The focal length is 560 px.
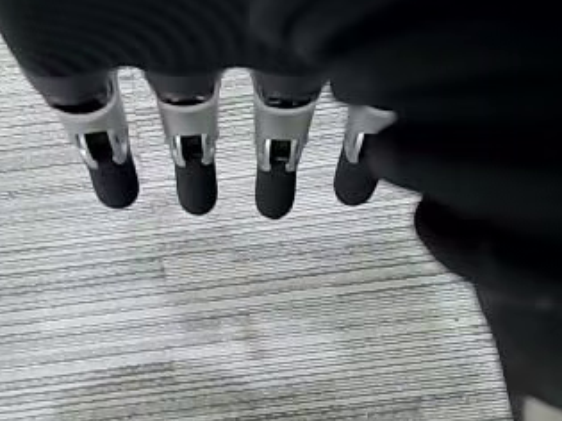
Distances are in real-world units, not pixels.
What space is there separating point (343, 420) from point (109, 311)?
272mm

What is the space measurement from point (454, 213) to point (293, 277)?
54.1cm

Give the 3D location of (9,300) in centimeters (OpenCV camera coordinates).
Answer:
(-29.6, 9.8, 58.9)

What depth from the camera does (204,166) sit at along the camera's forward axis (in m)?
0.18

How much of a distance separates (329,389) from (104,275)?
272 mm

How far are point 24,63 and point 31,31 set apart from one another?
0.01 metres

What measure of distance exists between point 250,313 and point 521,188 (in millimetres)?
546

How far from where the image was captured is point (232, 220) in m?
0.63

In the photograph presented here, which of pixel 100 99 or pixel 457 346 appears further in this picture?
pixel 457 346

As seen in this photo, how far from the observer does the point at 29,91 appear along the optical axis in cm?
69.3

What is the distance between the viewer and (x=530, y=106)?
53 mm

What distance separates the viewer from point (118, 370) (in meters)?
0.56

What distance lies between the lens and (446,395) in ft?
1.82

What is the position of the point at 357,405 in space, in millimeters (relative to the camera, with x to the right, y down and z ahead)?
(77, 199, 549)

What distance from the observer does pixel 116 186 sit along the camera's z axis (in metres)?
0.19

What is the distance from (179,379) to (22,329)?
17.9 centimetres

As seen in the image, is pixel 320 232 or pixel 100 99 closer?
pixel 100 99

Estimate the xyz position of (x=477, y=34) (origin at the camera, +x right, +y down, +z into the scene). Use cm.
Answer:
(1.7, -1.5, 5.1)

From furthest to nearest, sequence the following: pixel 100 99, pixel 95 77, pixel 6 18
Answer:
pixel 100 99 > pixel 95 77 > pixel 6 18

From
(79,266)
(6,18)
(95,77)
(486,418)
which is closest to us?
(6,18)

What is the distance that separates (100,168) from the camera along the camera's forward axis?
17.7cm

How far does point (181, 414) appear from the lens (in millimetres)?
544

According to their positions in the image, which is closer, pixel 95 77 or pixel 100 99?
pixel 95 77
